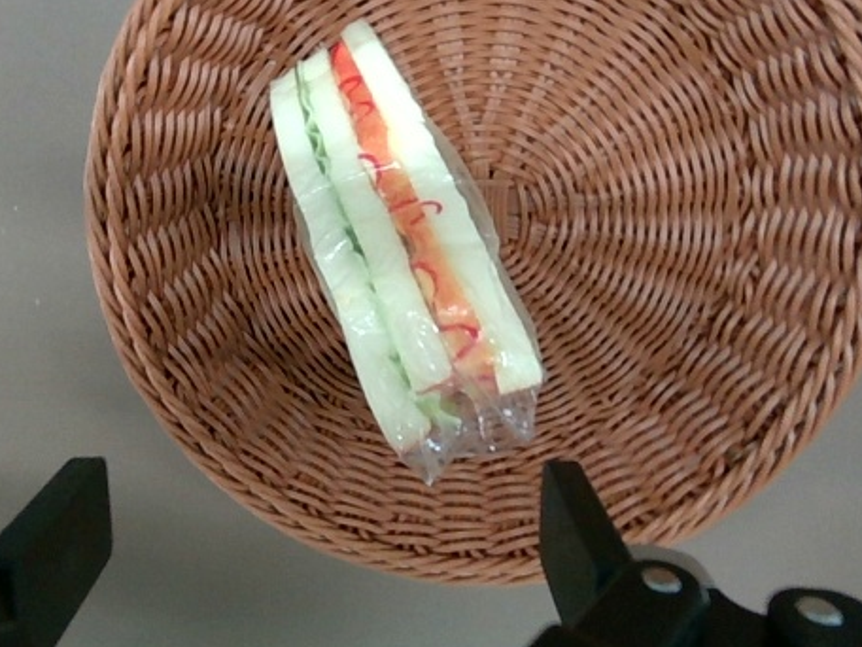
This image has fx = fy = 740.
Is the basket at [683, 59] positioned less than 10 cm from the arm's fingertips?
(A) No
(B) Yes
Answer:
A
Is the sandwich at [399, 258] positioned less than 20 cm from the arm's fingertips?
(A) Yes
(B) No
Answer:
A
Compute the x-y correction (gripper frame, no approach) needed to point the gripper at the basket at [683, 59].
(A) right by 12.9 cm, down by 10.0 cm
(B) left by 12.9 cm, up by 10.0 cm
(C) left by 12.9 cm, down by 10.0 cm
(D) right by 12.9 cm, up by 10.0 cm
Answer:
D
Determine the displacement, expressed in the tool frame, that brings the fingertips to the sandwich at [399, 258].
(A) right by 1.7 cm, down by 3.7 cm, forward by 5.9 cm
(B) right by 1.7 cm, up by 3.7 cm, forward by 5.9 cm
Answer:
B
